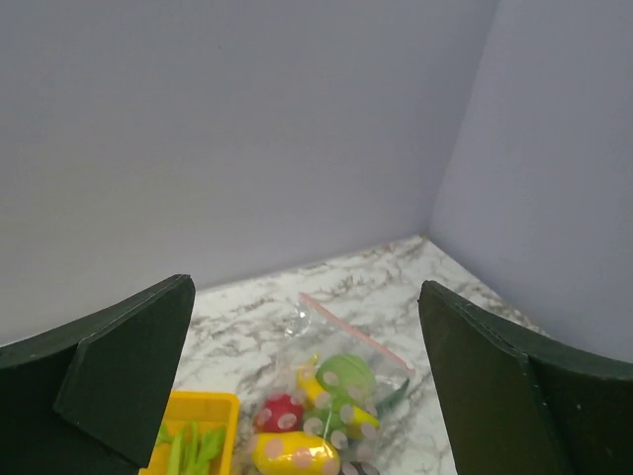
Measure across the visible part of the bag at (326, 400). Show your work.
Real size ≈ 20.8 cm
Edges: (274, 381), (388, 423)
Size in the image = √((388 - 274)² + (423 - 381)²) = 121 px
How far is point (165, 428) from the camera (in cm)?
59.3
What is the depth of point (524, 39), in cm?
82.3
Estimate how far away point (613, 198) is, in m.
0.739
